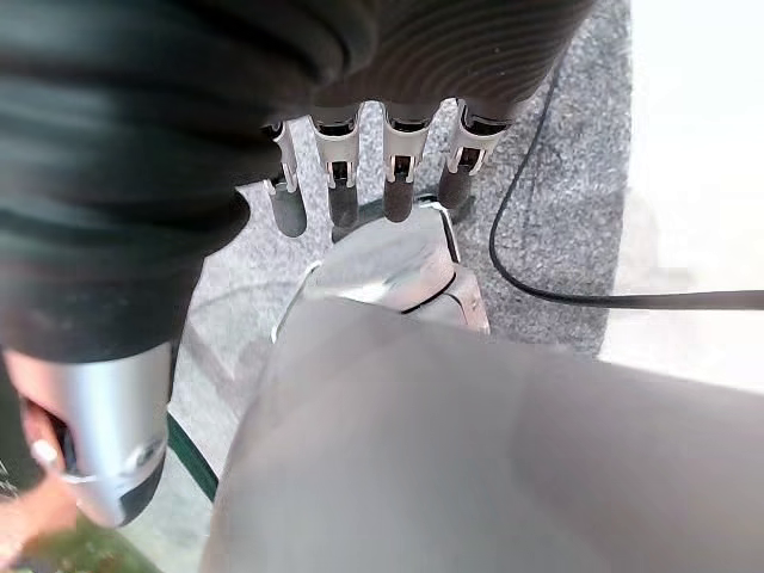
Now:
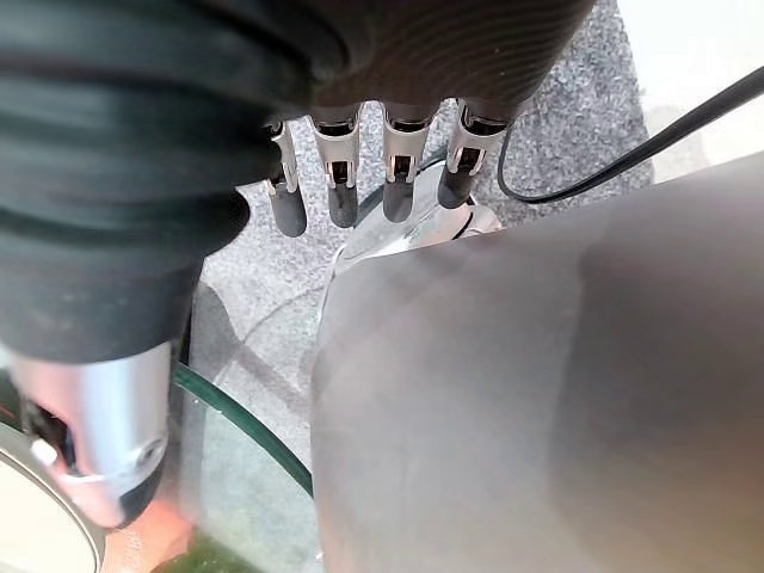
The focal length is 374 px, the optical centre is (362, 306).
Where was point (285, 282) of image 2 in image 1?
[248, 268]
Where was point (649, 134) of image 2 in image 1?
[624, 229]
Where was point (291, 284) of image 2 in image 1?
[254, 272]
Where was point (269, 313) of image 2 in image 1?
[222, 294]
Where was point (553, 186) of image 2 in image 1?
[528, 251]
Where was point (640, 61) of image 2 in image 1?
[635, 162]
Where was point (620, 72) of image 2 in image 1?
[615, 166]
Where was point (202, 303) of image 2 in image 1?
hidden
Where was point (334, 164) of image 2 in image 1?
on the gripper
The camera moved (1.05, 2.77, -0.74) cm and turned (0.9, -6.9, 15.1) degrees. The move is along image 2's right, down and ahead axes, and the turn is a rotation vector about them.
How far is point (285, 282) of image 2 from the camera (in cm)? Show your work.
Match in image 1: (248, 268)
Lens distortion: small
With the camera's turn undone = (248, 268) rotated by (-0.9, 6.9, -15.1) degrees = (290, 299)
Parallax in y = 299 - 282 = 17 px
Pixels from centre = 299 - 306 = -7 px
Depth = (focal length * move down - pixels from centre * move ahead) / parallax = (374 * 2.77 - (-7) * (-0.74)) / 17 = (1035.98 - 5.18) / 17 = 1030.8 / 17 = 60.6 cm
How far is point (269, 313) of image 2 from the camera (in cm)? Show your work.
Match in image 1: (222, 294)
Lens distortion: small
With the camera's turn undone = (222, 294) rotated by (-0.9, 6.9, -15.1) degrees = (273, 330)
Parallax in y = 330 - 313 = 17 px
Pixels from centre = 330 - 306 = 24 px
Depth = (focal length * move down - pixels from centre * move ahead) / parallax = (374 * 2.77 - 24 * (-0.74)) / 17 = (1035.98 - (-17.76)) / 17 = 1053.74 / 17 = 62.0 cm
